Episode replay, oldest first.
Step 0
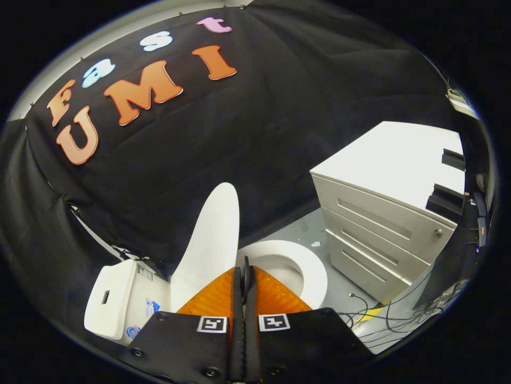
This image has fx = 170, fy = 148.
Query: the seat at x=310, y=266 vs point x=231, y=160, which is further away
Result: point x=231, y=160
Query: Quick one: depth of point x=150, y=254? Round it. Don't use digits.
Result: one hundred thirty-five centimetres
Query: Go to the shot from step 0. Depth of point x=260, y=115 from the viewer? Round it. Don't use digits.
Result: one hundred three centimetres
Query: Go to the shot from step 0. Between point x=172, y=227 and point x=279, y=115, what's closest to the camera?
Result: point x=279, y=115
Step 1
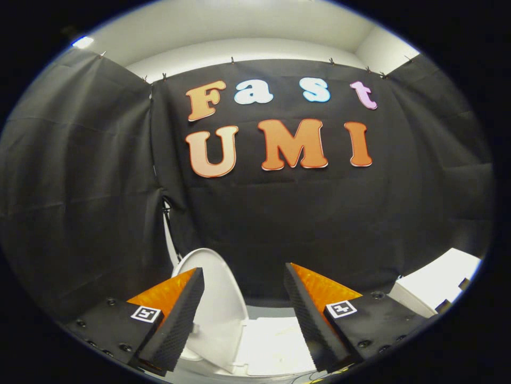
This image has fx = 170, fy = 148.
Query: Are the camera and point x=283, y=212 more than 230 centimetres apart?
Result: nope
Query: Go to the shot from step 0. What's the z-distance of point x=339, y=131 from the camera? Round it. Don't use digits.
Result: one hundred twenty-four centimetres
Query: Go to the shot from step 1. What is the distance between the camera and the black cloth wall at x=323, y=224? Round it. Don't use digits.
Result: one hundred eight centimetres
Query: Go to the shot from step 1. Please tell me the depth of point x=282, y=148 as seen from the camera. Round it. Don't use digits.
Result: one hundred three centimetres
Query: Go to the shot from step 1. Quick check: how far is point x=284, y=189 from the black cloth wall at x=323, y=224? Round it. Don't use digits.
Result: thirty-nine centimetres
